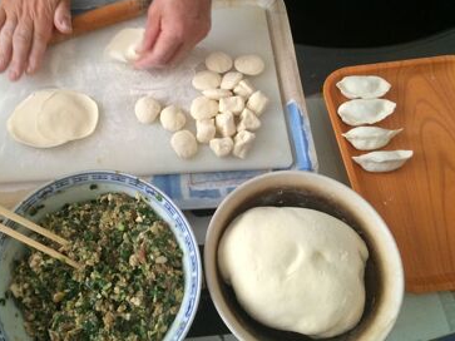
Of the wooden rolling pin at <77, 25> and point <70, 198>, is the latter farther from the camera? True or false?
False
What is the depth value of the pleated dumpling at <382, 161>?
Approximately 30.4 in
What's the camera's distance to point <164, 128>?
Approximately 32.1 in
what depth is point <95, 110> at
Approximately 32.6 in
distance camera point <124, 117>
Approximately 32.6 in
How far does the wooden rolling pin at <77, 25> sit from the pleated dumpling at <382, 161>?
Approximately 16.1 in
